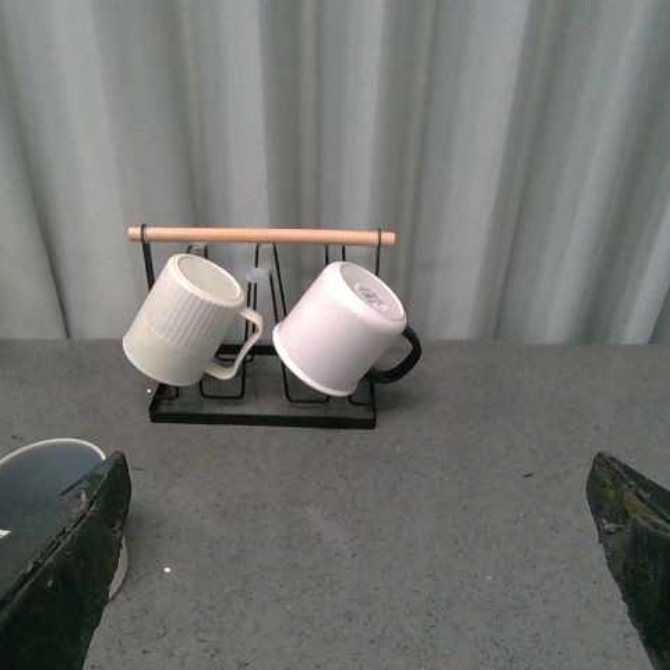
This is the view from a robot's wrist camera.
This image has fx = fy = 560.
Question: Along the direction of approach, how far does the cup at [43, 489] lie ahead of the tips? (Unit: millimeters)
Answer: 211 millimeters

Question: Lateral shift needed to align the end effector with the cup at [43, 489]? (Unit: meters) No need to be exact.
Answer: 0.19 meters left

